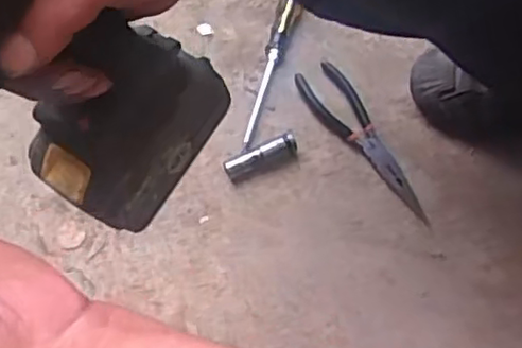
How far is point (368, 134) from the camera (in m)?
0.732
